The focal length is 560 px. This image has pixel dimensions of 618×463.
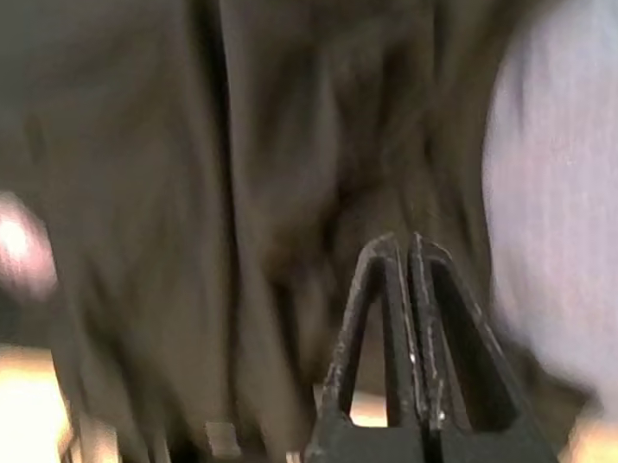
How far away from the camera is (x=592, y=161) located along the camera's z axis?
0.629ft

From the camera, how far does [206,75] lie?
0.728ft

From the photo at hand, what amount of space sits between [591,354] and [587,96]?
0.327 feet

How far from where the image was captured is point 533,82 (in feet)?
0.624

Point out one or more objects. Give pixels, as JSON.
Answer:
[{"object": "garment", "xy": [191, 160]}]

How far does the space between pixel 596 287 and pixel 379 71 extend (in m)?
0.115

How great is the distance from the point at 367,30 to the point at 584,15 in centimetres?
7.2

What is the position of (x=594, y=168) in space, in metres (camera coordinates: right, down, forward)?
(0.102, -0.022, 0.192)

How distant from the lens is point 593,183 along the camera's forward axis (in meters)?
0.194

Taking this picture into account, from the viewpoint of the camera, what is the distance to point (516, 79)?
0.192 m

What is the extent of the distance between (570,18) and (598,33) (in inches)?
0.40

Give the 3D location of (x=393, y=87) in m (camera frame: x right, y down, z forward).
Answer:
(0.031, -0.053, 0.207)

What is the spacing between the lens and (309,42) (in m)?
0.201

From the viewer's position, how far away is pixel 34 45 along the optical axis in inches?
9.56

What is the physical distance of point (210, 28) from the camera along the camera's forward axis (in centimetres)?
21.6
